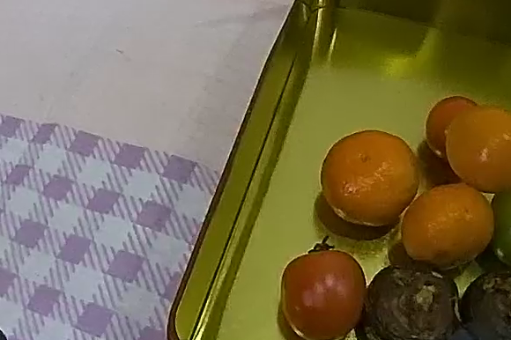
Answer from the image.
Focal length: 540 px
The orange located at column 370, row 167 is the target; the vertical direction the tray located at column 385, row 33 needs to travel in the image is down.
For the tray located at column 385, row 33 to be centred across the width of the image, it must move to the left.
